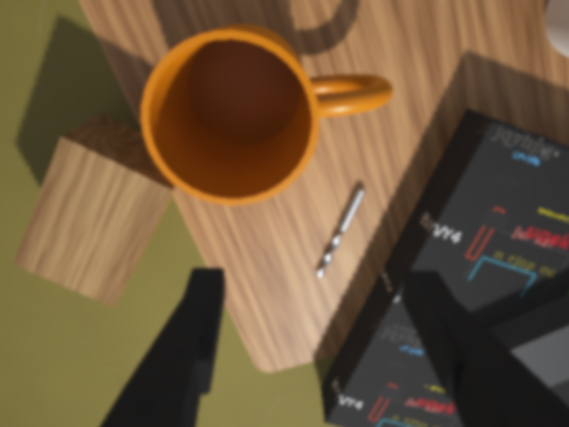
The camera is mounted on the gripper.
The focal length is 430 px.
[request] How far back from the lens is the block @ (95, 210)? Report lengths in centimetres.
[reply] 21.6 cm
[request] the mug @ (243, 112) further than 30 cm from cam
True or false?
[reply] false
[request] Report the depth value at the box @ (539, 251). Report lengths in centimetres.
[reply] 25.5 cm
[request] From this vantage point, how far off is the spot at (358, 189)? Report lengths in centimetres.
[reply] 26.6 cm
